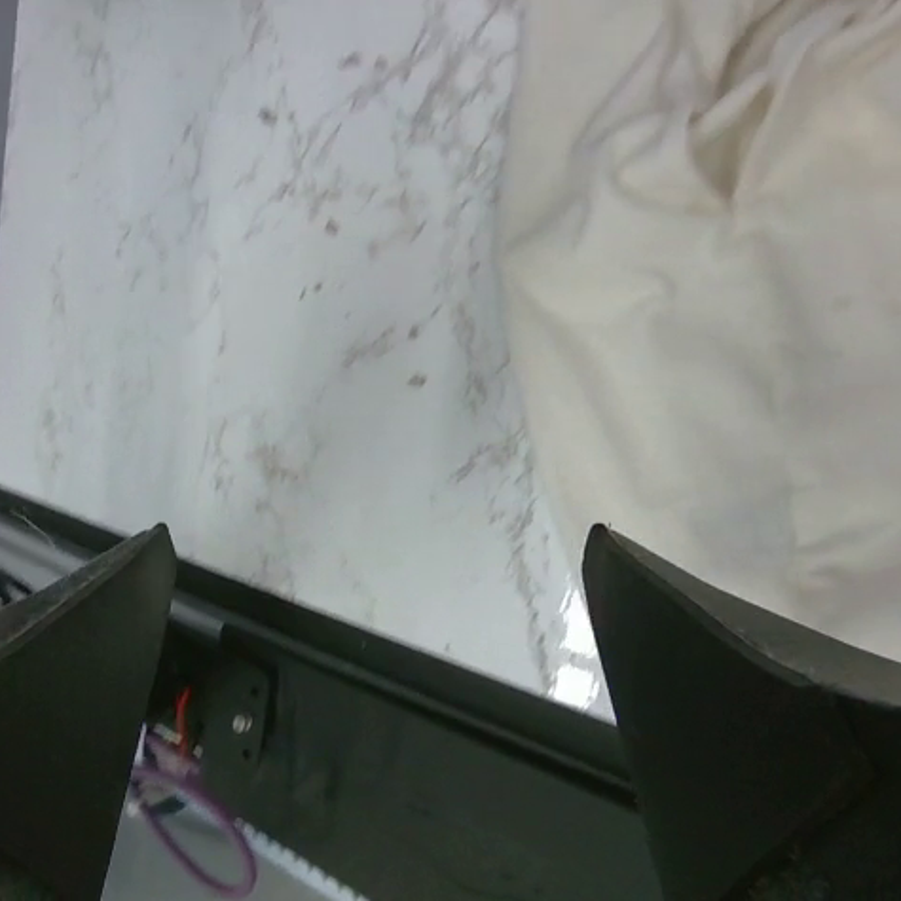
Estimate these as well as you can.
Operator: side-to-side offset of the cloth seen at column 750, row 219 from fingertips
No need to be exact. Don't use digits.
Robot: fifteen centimetres right
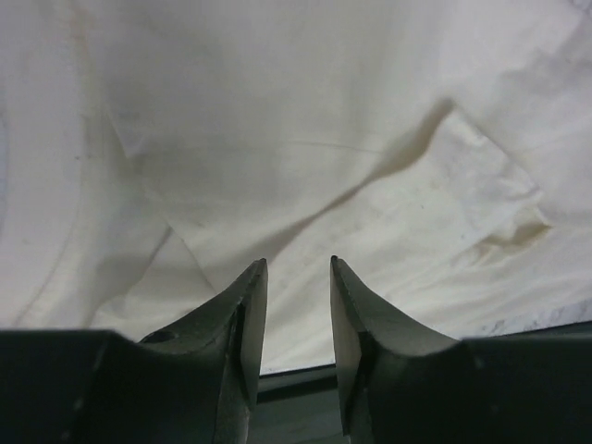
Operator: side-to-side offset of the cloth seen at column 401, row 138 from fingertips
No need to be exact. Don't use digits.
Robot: five centimetres right
